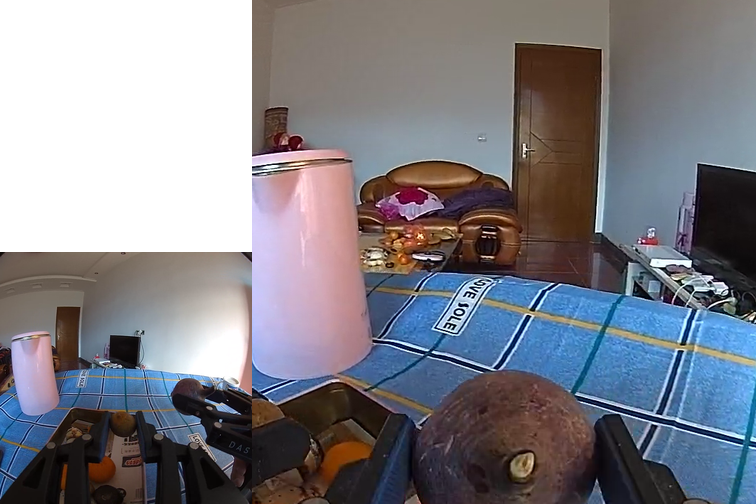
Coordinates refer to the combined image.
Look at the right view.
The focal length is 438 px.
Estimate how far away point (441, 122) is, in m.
4.012
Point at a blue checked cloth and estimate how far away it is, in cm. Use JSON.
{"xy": [746, 391], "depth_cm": 33.0}
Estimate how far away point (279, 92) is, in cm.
376.4
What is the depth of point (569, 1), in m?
3.646
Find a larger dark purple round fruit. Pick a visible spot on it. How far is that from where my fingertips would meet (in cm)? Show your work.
Where the fingertips would meet: pixel (505, 432), depth ~ 12.9 cm
Larger dark purple round fruit: pixel (506, 460), depth ~ 9.5 cm
Forward = object depth - fingertip depth = 9.5 - 12.9 = -3.4 cm
Right of the fingertips ~ 0.0 cm
Down from the fingertips ~ -0.3 cm
Straight-line distance = sqrt(forward**2 + right**2 + down**2) = sqrt((-3.4)**2 + 0.0**2 + (-0.3)**2) = 3.4 cm
